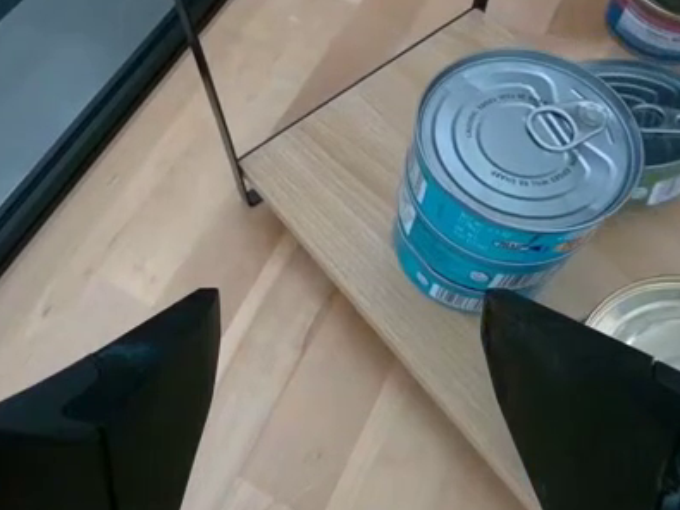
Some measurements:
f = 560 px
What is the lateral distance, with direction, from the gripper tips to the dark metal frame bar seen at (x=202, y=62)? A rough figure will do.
6 cm left

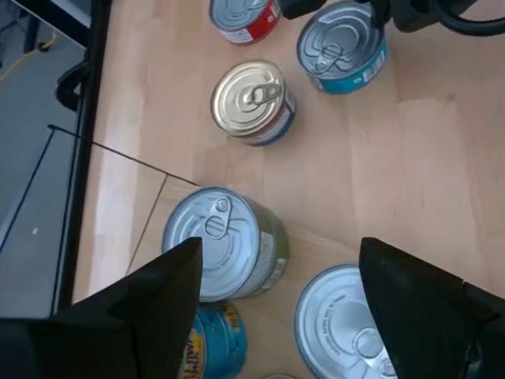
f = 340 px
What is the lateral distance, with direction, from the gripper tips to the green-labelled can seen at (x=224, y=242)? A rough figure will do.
3 cm left

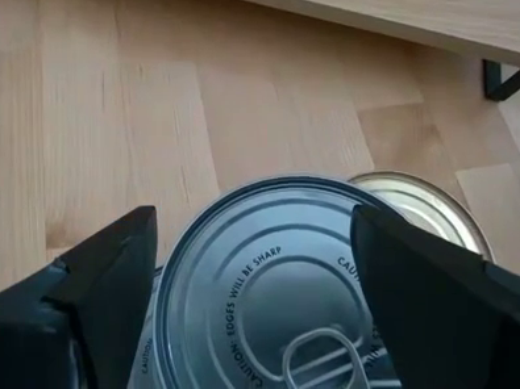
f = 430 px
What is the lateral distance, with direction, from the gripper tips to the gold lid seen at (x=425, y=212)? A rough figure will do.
9 cm right

